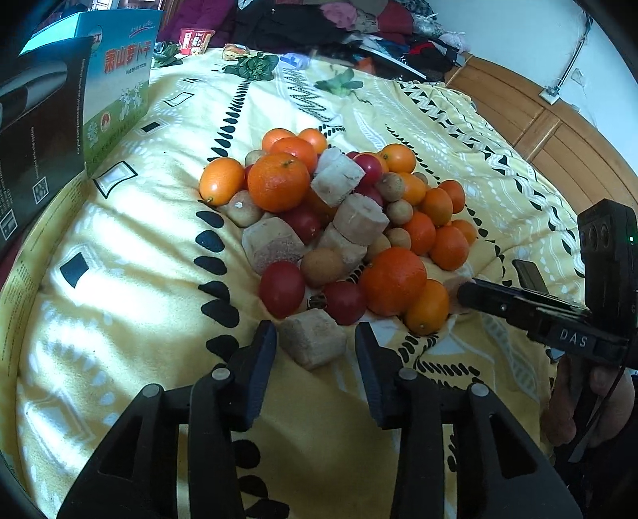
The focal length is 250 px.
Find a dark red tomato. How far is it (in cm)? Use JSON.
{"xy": [282, 285], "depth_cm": 12.8}
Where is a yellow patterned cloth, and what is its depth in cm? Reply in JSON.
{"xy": [134, 305], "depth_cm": 9.4}
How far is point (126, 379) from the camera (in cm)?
7.4
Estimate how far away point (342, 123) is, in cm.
33.3
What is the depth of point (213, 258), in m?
0.13
